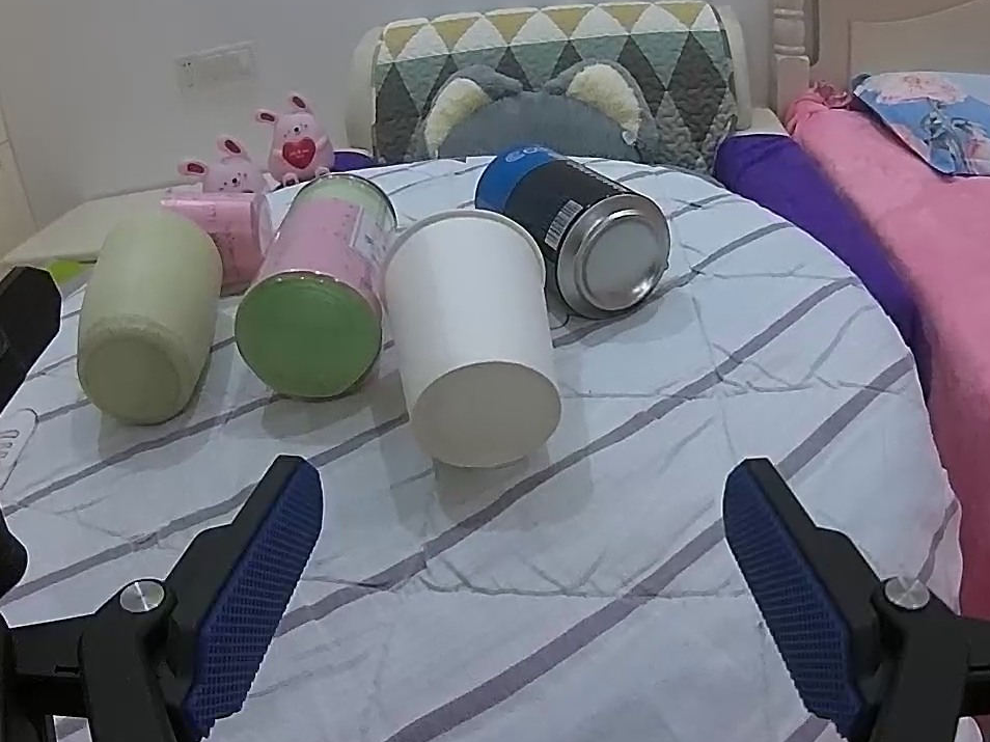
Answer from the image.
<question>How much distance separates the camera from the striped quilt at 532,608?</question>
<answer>About 6.7 inches.</answer>
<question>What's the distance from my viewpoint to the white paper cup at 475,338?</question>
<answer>About 8.3 inches.</answer>
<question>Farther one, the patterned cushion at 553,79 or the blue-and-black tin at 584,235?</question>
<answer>The patterned cushion.</answer>
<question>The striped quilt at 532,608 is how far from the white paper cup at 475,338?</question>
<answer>About 3.5 inches.</answer>
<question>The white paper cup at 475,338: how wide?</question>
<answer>About 2.1 inches.</answer>
